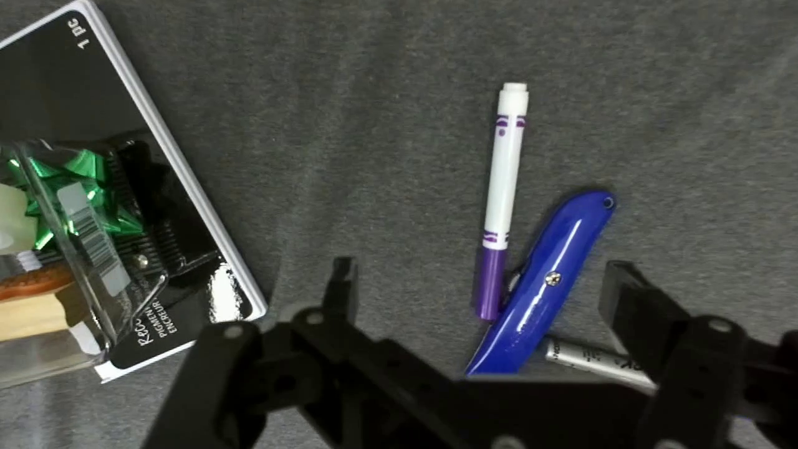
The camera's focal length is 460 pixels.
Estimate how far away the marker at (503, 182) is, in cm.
26.9
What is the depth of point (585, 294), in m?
0.293
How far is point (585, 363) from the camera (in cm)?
29.2
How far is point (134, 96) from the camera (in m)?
0.245
